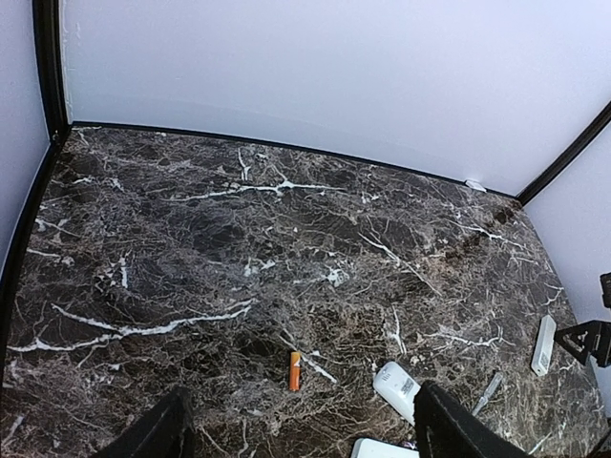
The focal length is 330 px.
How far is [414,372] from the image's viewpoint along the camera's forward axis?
1.268ft

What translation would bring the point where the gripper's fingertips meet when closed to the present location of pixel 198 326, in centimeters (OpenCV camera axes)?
(-10.9, 5.0, 23.9)

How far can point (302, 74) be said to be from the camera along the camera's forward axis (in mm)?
472

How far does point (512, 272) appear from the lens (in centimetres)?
59.9

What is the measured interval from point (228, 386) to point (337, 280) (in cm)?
20.0

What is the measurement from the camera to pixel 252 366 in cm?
32.7

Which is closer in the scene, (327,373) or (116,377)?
(116,377)

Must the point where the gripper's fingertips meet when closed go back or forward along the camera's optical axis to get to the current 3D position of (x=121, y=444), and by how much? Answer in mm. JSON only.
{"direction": "back", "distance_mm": 35}

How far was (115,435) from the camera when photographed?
0.769ft

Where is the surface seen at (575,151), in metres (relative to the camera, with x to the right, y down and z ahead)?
(0.801, -0.228, 0.689)

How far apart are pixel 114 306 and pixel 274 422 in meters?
0.208

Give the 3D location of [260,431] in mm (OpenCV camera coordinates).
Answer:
(-38, 204, 288)

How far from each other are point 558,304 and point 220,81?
2.853ft

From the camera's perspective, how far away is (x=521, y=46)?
0.447m

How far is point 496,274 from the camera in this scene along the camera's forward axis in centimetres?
57.2

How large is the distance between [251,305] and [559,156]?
0.954 m

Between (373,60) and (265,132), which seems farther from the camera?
(265,132)

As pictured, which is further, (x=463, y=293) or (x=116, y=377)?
(x=463, y=293)

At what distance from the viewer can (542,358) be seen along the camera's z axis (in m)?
0.458

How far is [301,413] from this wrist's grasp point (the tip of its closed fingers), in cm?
26.2

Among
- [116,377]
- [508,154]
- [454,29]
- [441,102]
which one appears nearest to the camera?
[116,377]

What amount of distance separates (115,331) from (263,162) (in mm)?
332

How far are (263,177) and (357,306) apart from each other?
23.4cm

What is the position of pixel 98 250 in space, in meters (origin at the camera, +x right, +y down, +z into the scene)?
(-0.232, 0.023, 0.335)

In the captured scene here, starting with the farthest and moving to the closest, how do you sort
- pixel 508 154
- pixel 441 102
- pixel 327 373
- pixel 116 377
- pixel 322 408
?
pixel 508 154 → pixel 441 102 → pixel 327 373 → pixel 322 408 → pixel 116 377

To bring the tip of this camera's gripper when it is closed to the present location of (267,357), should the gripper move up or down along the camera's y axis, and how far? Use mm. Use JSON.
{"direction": "down", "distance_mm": 85}

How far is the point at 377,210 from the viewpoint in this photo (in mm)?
543
